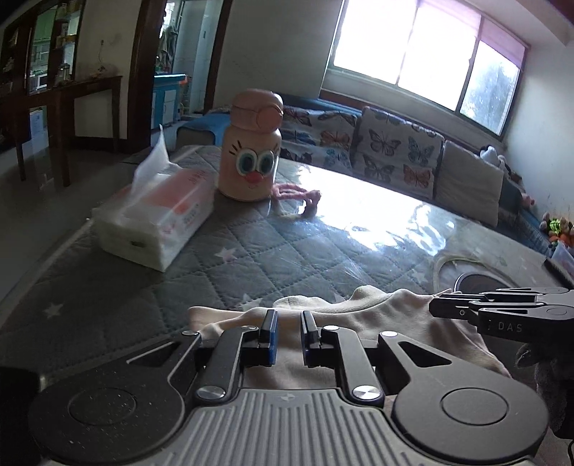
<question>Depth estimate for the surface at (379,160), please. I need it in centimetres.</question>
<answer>~161.9 cm</answer>
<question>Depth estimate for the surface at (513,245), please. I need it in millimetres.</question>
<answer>~533 mm</answer>
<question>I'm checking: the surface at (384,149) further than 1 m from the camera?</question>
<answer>yes</answer>
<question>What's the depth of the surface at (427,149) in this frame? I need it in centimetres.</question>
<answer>~155.2 cm</answer>
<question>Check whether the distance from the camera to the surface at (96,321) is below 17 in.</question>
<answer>yes</answer>
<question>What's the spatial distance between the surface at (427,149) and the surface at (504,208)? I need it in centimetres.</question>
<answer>~90.5 cm</answer>
